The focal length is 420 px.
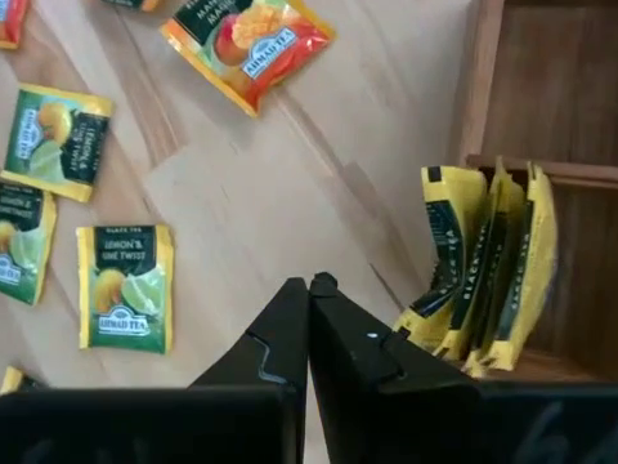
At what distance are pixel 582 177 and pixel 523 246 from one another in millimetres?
50

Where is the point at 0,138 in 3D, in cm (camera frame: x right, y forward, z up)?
(-21.1, 26.7, 6.4)

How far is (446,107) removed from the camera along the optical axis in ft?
0.688

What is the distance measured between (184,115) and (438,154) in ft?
0.464

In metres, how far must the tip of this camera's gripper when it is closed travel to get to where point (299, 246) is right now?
0.117

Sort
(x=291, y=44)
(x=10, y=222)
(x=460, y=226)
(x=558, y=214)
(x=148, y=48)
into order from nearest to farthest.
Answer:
(x=460, y=226)
(x=558, y=214)
(x=291, y=44)
(x=148, y=48)
(x=10, y=222)

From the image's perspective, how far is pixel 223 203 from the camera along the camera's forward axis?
235mm

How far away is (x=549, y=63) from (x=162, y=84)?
7.82 inches

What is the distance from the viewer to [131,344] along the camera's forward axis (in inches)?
9.55

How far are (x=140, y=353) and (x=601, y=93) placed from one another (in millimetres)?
270

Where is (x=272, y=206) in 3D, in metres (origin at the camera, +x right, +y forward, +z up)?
(-0.021, 0.229, 0.014)

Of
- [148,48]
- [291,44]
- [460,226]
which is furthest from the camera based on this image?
[148,48]

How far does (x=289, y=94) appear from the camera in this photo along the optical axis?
22.6 cm

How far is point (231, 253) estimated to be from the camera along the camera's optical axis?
23.4cm

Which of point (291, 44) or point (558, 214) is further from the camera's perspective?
point (291, 44)

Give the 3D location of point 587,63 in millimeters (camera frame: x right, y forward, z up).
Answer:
(120, 190, 73)

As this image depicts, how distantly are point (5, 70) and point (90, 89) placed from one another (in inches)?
2.88

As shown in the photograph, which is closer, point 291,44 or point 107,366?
point 291,44

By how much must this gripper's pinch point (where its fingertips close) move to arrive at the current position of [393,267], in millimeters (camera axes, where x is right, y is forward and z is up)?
(41, 107, 0)

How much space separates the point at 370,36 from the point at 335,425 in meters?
0.194

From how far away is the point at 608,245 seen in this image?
19.0 cm

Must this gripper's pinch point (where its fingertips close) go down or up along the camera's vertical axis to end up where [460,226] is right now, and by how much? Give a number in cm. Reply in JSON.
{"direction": "up", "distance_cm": 2.0}

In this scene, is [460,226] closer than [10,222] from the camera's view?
Yes

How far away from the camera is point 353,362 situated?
2.69 inches

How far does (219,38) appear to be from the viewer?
0.225 metres

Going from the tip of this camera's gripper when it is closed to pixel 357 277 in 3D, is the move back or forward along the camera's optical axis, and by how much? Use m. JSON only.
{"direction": "forward", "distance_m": 0.110}

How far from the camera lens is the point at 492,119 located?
0.197m
